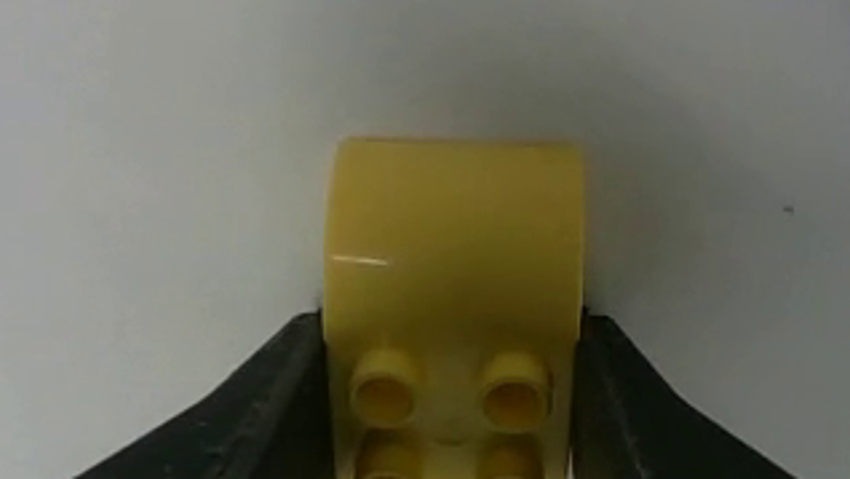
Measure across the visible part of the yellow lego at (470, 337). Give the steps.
Physical size ≈ 3.1 cm
Edges: (325, 333), (576, 340)
Size in pixels = √((576 - 325)² + (340 - 333)²) = 251 px
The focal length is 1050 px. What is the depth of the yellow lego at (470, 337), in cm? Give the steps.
Distance from the camera = focal length · physical size / size in pixels = 1050 · 3.1 / 251 = 13.0 cm
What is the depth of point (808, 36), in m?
0.129
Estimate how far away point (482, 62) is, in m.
0.132
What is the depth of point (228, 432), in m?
0.099
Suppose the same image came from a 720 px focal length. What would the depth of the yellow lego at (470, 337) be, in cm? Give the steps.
Distance from the camera = focal length · physical size / size in pixels = 720 · 3.1 / 251 = 8.9 cm
